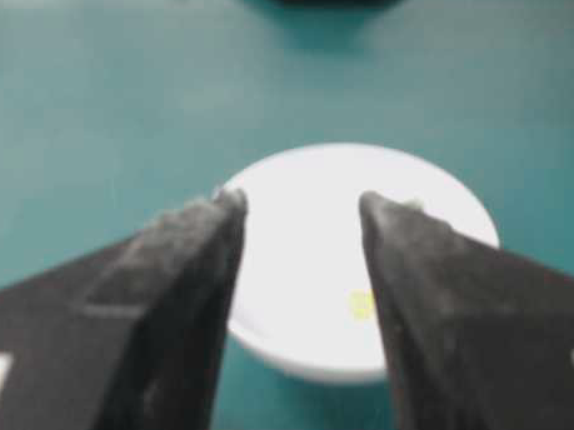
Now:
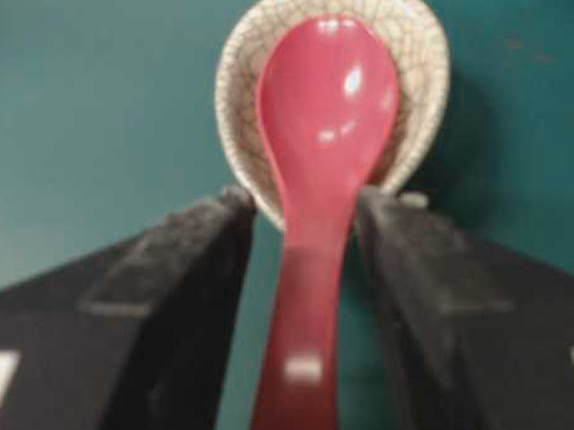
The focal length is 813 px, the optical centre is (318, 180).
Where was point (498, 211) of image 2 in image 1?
out of view
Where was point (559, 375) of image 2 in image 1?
on the gripper
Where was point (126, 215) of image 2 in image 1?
out of view
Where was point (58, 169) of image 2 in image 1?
out of view
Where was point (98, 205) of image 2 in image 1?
out of view
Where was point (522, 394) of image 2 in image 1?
on the gripper
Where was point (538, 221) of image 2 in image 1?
out of view
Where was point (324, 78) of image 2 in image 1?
out of view
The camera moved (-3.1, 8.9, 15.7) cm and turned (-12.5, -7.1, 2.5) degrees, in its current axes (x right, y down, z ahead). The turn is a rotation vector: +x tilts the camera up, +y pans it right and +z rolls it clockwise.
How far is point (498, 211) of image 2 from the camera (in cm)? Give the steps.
Match in image 1: out of view, so can't triangulate
Depth ≈ 21.8 cm
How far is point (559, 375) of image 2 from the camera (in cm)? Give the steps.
Match in image 1: it moves with the camera, so can't triangulate
Depth ≈ 7.8 cm
